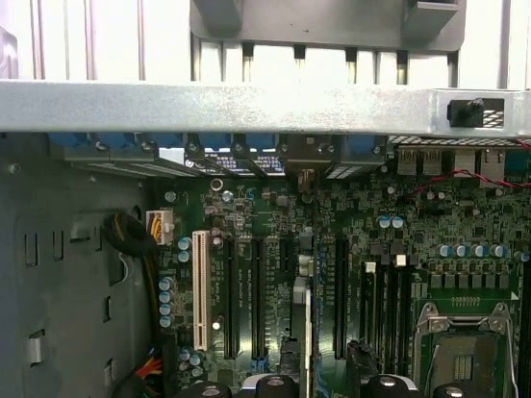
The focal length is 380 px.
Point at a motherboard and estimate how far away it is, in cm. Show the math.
Location: (394, 260)
Edge pixels: (161, 329), (523, 287)
Size in pixels = √((523 - 161)² + (329 - 287)²) = 364 px
Actual size ≈ 27.4 cm
Distance from the camera = focal length · actual size / size in pixels = 380 · 27.4 / 364 = 28.6 cm
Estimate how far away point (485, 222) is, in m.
0.28
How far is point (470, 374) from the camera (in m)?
0.29
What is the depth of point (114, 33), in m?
0.29
